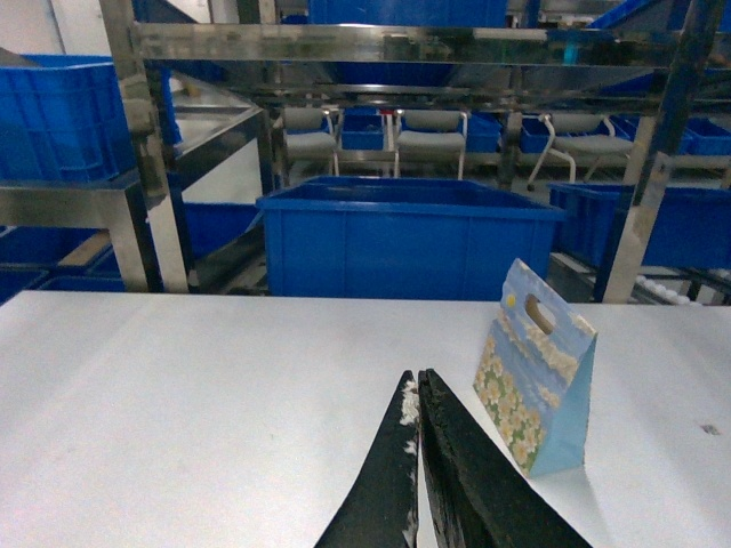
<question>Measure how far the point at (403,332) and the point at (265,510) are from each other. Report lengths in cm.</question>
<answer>28.8 centimeters</answer>
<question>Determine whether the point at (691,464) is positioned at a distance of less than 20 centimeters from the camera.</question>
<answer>Nope.</answer>
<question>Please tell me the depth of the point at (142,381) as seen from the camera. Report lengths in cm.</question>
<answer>The camera is 51.3 centimeters from the point at (142,381).</answer>
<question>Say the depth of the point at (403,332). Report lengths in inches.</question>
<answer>23.8 inches or so.</answer>
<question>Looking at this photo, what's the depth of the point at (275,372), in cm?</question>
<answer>It's roughly 53.2 centimeters from the lens.</answer>
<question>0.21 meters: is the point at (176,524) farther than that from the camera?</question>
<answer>Yep.</answer>
